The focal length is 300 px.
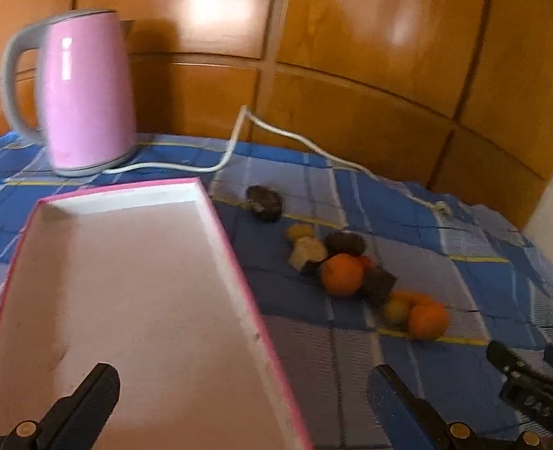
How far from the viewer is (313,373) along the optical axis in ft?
0.630

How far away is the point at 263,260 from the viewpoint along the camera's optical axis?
0.281m

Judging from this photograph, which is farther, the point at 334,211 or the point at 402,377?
the point at 334,211

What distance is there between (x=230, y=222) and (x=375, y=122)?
368 millimetres

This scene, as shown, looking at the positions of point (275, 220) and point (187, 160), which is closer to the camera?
point (275, 220)

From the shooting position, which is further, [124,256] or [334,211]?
[334,211]

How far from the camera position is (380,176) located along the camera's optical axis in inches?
22.02

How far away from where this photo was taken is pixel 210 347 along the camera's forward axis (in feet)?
0.615

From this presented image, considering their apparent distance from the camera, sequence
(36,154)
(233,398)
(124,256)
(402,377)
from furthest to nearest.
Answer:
(36,154) → (124,256) → (402,377) → (233,398)

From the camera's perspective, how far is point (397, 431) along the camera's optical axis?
0.070 meters

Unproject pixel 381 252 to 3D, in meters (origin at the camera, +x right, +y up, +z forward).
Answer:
(0.129, -0.029, 0.348)

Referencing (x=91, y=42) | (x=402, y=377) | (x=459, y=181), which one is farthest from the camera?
(x=459, y=181)

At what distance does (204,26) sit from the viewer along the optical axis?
421 mm

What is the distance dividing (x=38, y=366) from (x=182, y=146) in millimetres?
397

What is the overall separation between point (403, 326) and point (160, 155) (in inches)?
15.74

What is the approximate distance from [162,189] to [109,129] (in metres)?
0.147

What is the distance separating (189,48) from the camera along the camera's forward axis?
1.450 feet

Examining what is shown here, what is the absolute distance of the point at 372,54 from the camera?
44.5 centimetres

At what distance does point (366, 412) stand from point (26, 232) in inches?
12.97

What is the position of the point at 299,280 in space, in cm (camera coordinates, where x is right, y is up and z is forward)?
(2.2, -5.1, 27.3)

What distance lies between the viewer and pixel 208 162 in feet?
1.414

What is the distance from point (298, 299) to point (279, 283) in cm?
2.3

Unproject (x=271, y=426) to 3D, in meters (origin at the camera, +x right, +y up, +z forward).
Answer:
(0.000, -0.120, 0.150)
